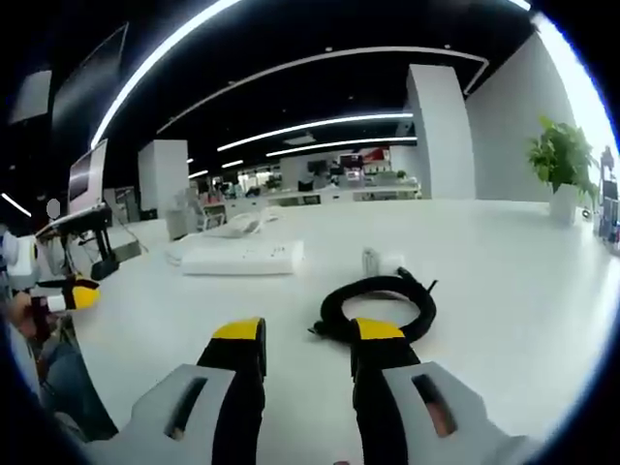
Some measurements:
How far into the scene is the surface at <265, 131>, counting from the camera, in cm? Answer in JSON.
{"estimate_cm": 418.3}
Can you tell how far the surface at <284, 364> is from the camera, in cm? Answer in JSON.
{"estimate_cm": 11.9}
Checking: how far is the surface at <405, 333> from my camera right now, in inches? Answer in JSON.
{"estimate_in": 4.7}
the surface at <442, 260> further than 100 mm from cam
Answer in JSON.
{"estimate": true}
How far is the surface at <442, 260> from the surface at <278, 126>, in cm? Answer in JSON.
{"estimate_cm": 460.9}
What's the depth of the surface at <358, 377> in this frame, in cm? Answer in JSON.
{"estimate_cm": 6.8}
